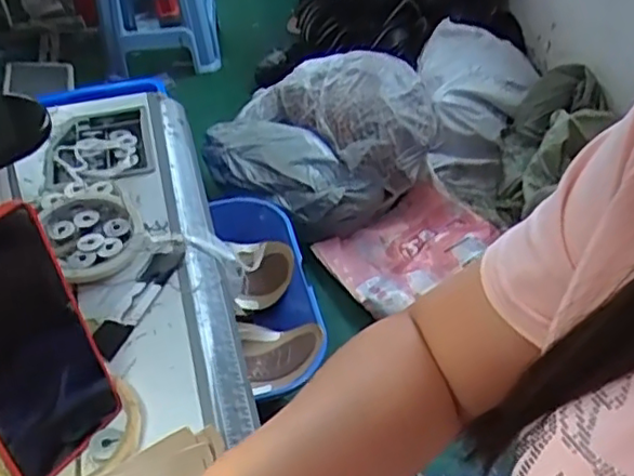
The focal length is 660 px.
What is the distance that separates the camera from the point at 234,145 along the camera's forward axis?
5.245ft

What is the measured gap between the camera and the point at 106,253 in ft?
1.786

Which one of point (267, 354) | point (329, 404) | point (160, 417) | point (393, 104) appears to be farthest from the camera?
point (393, 104)

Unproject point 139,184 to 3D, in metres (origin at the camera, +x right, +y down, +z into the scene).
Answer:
(-0.166, -0.050, 0.619)

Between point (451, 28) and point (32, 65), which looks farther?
point (32, 65)

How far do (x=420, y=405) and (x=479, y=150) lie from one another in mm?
1316

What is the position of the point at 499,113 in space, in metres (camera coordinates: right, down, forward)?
(0.435, -0.298, 1.584)

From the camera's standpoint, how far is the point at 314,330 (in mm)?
1268

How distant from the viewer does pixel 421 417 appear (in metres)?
0.358

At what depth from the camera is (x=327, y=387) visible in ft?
1.115

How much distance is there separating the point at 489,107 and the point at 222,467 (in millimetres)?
1456

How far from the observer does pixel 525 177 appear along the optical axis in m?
1.449

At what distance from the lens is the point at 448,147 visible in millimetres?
1565

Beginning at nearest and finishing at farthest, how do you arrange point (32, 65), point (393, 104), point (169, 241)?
point (169, 241) < point (393, 104) < point (32, 65)

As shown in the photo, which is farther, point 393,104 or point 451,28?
point 451,28

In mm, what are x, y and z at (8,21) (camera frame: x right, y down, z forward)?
(-1036, -728, 2228)

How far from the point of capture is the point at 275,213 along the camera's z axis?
4.875 feet

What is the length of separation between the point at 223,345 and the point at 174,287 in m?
0.064

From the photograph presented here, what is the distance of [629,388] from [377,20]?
166.4 cm

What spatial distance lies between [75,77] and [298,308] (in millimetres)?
1296

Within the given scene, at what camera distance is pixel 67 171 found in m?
0.626

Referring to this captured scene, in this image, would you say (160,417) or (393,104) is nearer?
(160,417)

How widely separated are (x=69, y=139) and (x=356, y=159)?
0.907 meters
